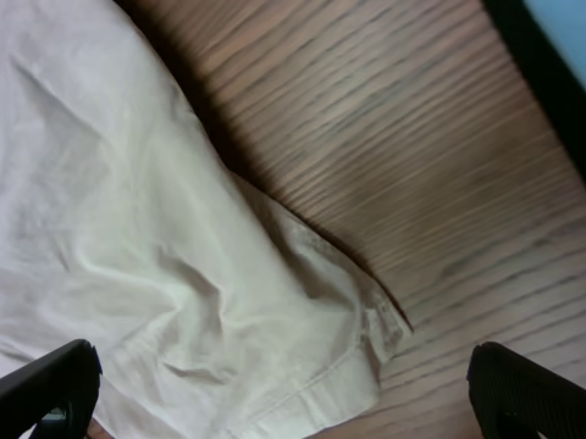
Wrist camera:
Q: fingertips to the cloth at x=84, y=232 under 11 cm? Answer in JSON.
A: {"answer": false}
